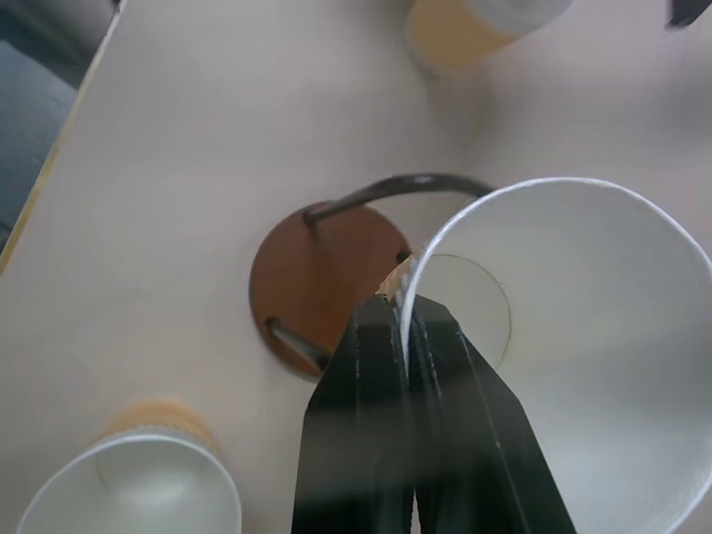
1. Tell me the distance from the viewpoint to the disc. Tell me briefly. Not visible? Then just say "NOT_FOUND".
258 mm or so.
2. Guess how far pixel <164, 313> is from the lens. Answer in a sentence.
Pixel <164, 313> sits about 236 mm away.
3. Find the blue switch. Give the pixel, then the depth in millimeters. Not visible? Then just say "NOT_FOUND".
NOT_FOUND
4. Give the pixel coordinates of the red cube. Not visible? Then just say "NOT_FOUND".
NOT_FOUND
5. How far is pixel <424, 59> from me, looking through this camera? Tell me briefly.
Somewhere near 283 mm.
